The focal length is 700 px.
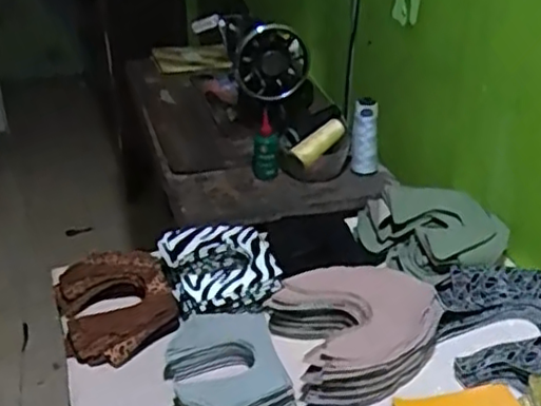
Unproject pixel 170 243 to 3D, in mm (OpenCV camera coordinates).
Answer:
(-132, 53, 933)

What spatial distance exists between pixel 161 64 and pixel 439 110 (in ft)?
2.470

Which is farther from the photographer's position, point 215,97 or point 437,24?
point 215,97

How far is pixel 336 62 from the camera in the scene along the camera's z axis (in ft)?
4.974

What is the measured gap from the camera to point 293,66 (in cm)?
121.6

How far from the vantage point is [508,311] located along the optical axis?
841mm

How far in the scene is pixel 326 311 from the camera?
0.809 metres

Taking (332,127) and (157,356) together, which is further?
(332,127)

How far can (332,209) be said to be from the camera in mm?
1132

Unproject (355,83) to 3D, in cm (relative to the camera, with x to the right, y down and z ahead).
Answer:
(16.3, -22.8, 134.3)

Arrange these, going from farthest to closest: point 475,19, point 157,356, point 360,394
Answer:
point 475,19 → point 157,356 → point 360,394

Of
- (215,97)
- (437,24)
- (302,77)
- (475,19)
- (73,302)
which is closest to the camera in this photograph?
(73,302)

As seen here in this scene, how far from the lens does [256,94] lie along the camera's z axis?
1.228 meters

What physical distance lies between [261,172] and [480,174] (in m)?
0.354

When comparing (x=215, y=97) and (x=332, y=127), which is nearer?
(x=332, y=127)

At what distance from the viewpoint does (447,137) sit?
1096 millimetres

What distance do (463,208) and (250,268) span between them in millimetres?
317

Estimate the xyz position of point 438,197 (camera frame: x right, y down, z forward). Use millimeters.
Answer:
(236, -7, 986)

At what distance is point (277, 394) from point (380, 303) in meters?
0.167

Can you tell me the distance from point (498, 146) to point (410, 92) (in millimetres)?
248

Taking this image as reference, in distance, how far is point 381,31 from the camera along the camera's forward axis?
1289 millimetres

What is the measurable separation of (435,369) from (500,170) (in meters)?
0.349

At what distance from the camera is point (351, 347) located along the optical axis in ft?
2.440
